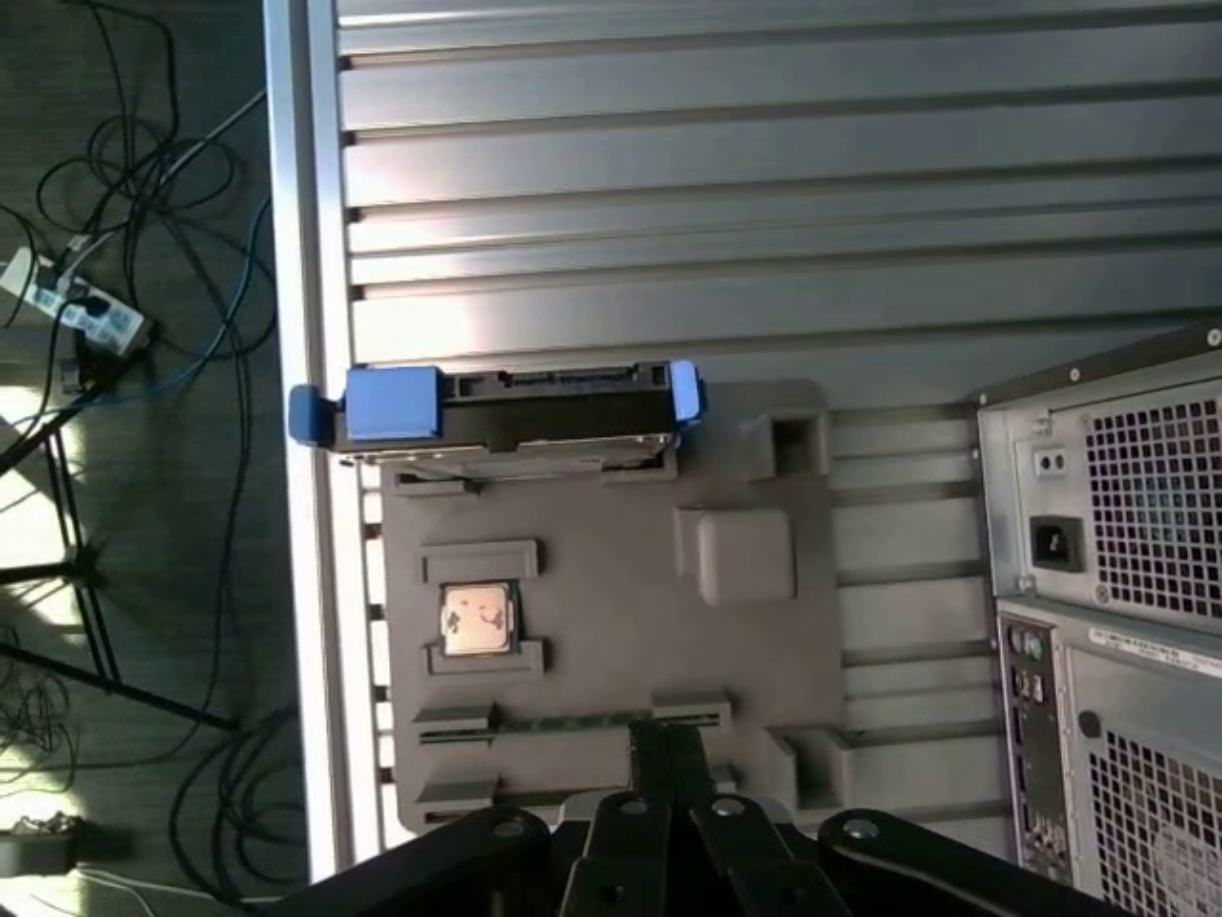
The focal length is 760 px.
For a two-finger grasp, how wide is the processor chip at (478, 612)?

about 3 centimetres

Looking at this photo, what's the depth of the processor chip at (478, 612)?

about 36 centimetres

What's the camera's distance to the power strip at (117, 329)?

about 119 centimetres

